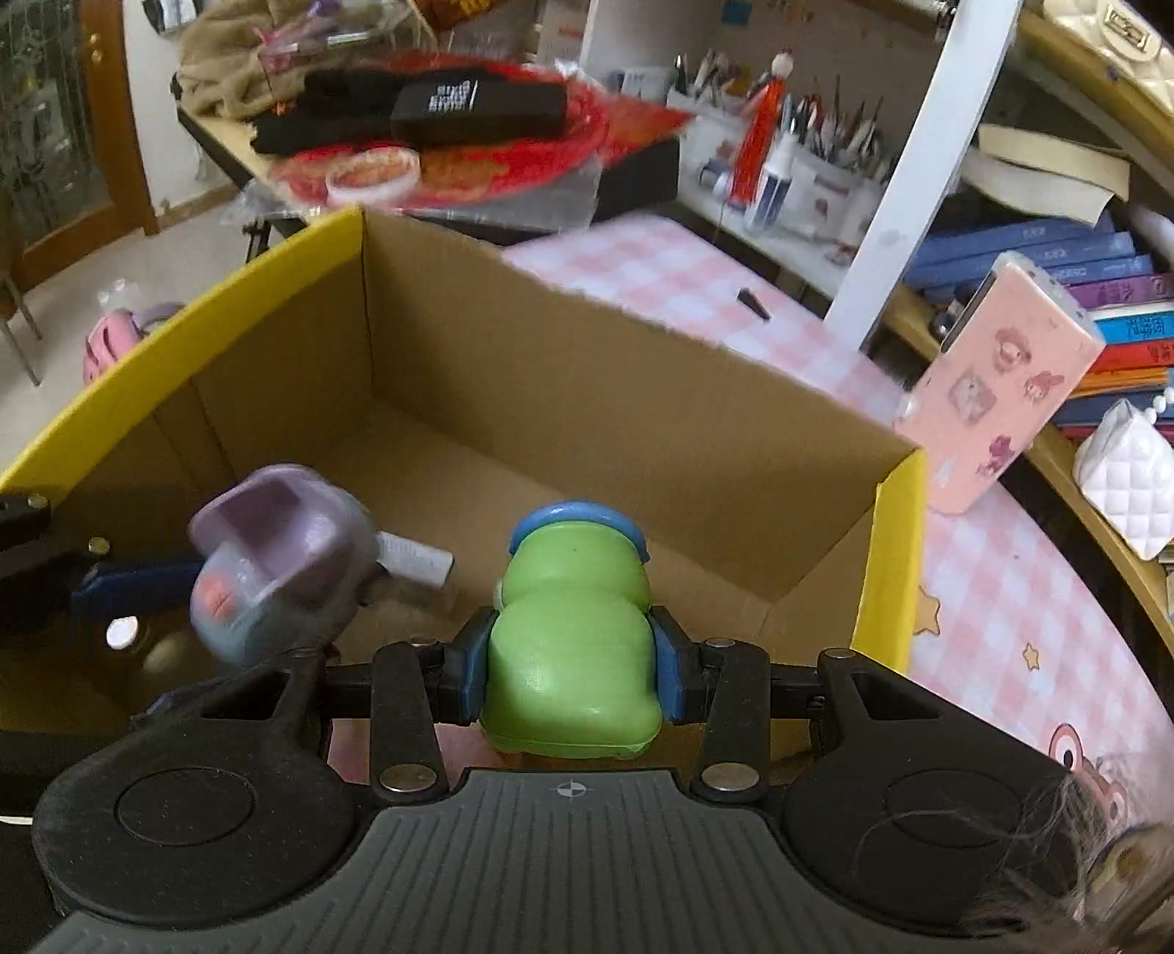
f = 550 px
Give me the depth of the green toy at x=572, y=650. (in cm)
Looks like 11.4 cm.
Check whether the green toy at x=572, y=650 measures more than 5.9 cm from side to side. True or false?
False.
